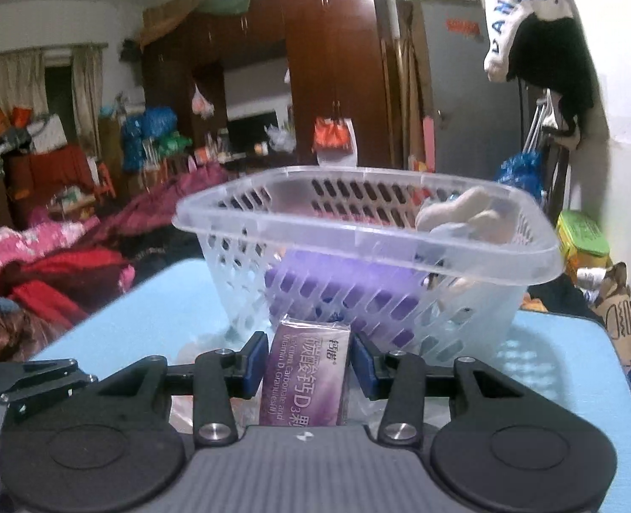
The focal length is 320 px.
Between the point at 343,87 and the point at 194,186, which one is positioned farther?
the point at 343,87

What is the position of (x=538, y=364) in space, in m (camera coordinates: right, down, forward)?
(0.196, 0.093, 0.214)

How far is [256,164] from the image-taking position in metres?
2.716

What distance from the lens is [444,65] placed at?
6.512 feet

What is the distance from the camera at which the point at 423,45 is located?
1996 millimetres

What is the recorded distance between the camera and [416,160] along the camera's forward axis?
232.8 centimetres

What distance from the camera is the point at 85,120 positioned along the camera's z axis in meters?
2.592

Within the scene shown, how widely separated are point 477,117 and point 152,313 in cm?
253.3

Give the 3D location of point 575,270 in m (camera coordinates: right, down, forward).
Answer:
(0.823, 0.037, 0.750)

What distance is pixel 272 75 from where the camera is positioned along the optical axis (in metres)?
2.716

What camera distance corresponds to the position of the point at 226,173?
143.1 cm

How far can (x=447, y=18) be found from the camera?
5.884ft

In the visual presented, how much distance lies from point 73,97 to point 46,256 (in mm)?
2992

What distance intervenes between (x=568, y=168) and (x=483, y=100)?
1245 mm

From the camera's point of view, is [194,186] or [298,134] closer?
[194,186]

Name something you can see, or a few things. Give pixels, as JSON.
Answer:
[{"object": "purple box", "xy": [309, 375]}]

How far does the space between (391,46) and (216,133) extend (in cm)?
192.6

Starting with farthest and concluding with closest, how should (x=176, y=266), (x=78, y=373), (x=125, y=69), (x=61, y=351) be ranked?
(x=125, y=69)
(x=176, y=266)
(x=61, y=351)
(x=78, y=373)
